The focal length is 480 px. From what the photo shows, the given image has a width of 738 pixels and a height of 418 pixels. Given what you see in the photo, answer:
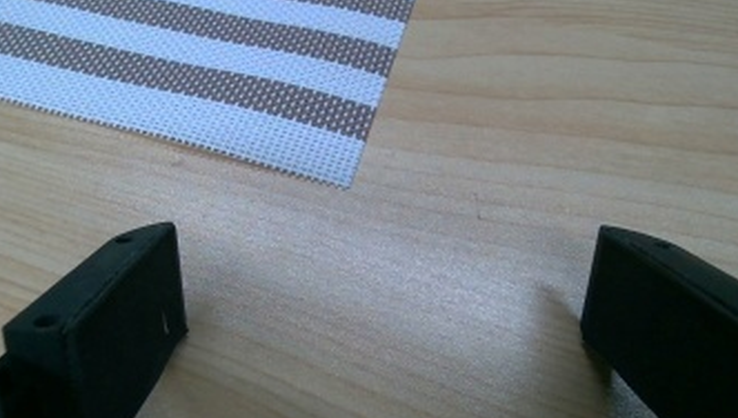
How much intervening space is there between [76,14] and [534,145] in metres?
0.139

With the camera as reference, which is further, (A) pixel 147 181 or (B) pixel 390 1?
(B) pixel 390 1

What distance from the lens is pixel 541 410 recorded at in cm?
9.6

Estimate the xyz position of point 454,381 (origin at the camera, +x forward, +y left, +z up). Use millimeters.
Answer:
(97, -17, -34)

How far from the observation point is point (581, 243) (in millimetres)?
114

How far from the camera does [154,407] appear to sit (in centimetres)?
9.1

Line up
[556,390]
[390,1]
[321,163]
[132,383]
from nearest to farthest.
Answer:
[132,383] → [556,390] → [321,163] → [390,1]

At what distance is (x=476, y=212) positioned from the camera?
0.116m

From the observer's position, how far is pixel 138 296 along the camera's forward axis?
0.069m

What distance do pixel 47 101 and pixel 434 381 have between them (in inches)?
4.79

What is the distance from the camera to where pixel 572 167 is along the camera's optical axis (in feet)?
0.407

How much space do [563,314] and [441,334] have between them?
2.7cm

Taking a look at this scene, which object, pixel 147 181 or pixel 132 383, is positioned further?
pixel 147 181

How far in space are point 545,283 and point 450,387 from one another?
0.032 metres

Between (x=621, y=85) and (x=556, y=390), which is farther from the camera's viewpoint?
(x=621, y=85)

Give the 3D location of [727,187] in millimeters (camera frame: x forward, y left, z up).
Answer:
(124, -88, 5)

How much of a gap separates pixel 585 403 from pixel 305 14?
0.125 metres

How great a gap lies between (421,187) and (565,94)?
0.169 feet

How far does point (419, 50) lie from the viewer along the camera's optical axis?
141mm

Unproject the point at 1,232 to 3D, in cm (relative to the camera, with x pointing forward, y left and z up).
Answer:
(10.7, 8.6, -0.5)

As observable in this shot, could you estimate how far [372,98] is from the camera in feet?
0.429

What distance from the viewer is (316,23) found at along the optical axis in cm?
14.4

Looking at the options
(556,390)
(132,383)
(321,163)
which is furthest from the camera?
(321,163)
